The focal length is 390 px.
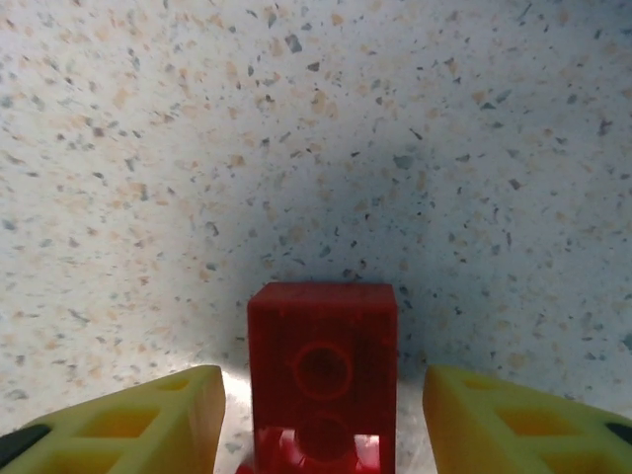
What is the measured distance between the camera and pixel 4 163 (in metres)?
0.111

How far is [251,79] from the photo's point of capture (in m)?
0.099

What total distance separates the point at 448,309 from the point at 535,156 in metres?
0.043

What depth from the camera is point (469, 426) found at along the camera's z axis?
0.067 m

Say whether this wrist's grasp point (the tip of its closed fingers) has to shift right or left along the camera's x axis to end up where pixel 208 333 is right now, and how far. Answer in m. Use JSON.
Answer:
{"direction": "left", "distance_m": 0.032}

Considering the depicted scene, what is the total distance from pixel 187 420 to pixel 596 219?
10.1cm

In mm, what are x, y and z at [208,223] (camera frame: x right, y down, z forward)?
(-30, -5, 105)

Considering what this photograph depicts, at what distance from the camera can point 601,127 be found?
0.294ft

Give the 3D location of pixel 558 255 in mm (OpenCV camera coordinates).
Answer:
(59, 4, 94)

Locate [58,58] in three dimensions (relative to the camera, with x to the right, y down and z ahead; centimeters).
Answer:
(-7.1, -5.0, 10.5)

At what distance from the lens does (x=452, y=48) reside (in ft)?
0.300

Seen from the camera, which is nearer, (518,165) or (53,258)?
(518,165)

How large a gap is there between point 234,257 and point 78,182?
0.164ft

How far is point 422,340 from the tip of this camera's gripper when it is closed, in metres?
0.029

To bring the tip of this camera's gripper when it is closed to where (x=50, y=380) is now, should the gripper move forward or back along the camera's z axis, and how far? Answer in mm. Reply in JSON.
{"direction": "forward", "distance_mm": 26}

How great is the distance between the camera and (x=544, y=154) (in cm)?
9.2

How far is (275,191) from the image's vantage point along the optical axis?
0.334 feet

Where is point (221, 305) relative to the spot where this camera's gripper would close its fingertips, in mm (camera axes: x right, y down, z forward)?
(-28, -17, 15)

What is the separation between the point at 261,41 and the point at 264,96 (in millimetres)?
13

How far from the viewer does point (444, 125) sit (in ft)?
0.308

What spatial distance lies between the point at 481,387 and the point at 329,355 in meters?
0.031

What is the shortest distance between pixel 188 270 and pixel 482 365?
83 millimetres

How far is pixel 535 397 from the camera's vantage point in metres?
0.071
